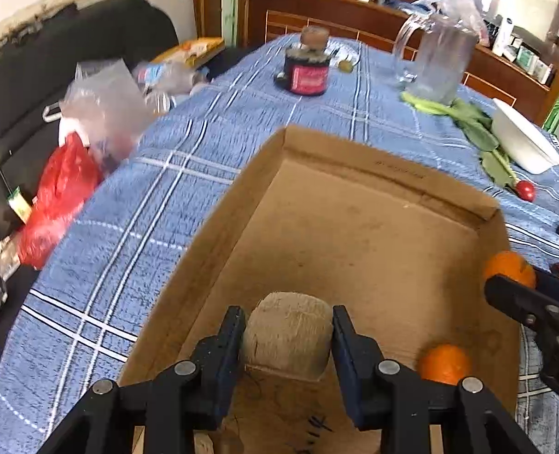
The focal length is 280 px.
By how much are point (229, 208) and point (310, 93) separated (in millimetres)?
231

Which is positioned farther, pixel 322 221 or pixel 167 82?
pixel 167 82

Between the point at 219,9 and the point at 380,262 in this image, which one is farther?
the point at 219,9

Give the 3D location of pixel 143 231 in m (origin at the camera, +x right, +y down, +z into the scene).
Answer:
(-0.099, 0.003, 0.189)

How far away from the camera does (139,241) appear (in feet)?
0.604

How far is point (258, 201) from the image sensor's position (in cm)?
21.4

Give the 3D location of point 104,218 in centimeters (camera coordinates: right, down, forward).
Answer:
(-13.7, -0.8, 19.1)

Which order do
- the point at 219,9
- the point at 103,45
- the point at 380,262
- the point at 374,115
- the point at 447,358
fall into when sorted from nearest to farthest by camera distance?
the point at 447,358 → the point at 380,262 → the point at 374,115 → the point at 103,45 → the point at 219,9

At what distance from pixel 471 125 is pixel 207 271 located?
0.394m

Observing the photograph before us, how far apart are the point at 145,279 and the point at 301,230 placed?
11.4 cm

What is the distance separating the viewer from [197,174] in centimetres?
22.8

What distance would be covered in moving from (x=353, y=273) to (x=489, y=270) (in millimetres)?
91

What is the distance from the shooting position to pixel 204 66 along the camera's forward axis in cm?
90.4

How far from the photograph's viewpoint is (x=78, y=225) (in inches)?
7.30

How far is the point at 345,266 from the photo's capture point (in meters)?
0.187

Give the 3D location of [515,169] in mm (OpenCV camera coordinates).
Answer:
(340, -88, 297)

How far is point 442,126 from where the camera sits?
1.063ft

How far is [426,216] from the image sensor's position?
0.222m

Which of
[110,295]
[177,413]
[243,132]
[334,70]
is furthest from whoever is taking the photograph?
[334,70]

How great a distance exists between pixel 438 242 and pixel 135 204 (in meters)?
0.246

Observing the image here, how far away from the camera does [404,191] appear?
22.6cm

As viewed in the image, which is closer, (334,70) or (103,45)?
(334,70)

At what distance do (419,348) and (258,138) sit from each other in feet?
0.734
